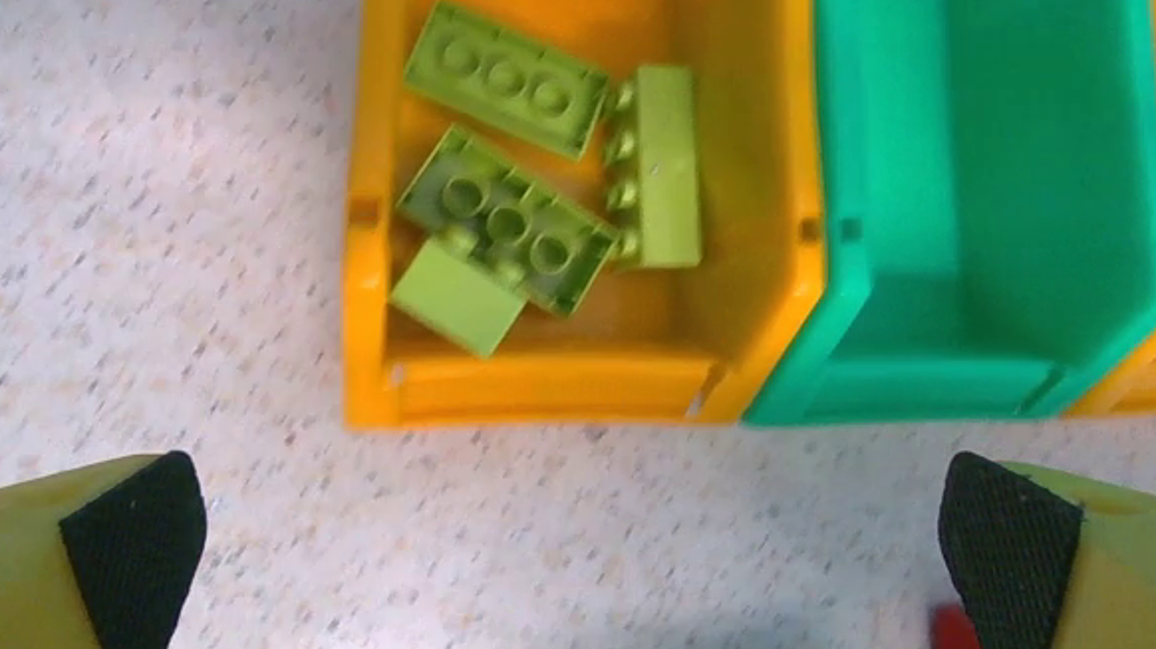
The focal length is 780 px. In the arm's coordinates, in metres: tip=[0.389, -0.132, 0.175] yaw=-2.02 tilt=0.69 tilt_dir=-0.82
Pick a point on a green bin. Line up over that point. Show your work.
Green bin: pixel (861, 137)
Spot straight below the gripper: (443, 408)
Gap right in the image ≈ 0.103 m
Gap up in the image ≈ 0.073 m
Image right, in the arm's axes = (cos(yaw), sin(yaw)) = (cos(-2.02), sin(-2.02)) = (-0.434, -0.901)
Image up, in the arm's axes = (-sin(yaw), cos(yaw)) = (0.901, -0.434)
Move = gap right × image right + gap up × image up = 0.103 × (-0.434, -0.901) + 0.073 × (0.901, -0.434) = (0.021, -0.124) m
Goal = tip + move = (0.389, -0.132) + (0.021, -0.124) = (0.410, -0.256) m
Distance to move = √(0.021² + (-0.124)²) = 0.126 m
Lined up before the move (within 0.02 m)? 0.126 ≥ 0.02, so no
